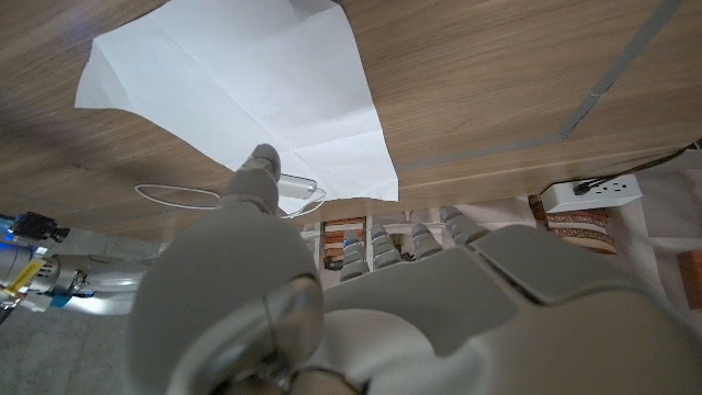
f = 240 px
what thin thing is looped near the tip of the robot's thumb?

a thin cord

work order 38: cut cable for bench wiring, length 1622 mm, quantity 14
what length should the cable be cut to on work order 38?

the cable should be cut to 1622 mm.

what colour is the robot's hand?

grey

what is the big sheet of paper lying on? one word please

table

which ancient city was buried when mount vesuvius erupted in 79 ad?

pompeii (herculaneum was buried too)

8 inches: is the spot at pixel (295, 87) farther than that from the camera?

yes

